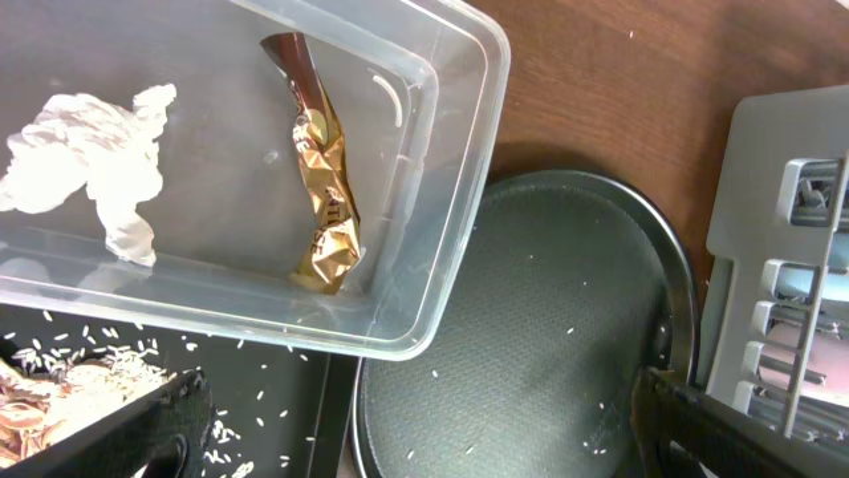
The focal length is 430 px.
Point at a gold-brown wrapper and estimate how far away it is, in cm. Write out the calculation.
Position in the image: (332, 258)
Opposite edges: (297, 34), (331, 293)
Apparent span = sqrt((331 - 297)**2 + (293 - 34)**2) = 261 px
True span ~ 15.7 cm
Distance from the camera = focal length * true span / apparent span = 430 * 15.7 / 261 = 25.9 cm
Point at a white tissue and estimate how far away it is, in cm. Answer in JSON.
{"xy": [86, 145], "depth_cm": 21.0}
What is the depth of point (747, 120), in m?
0.445
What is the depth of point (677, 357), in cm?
44.8
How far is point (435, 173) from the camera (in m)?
0.278
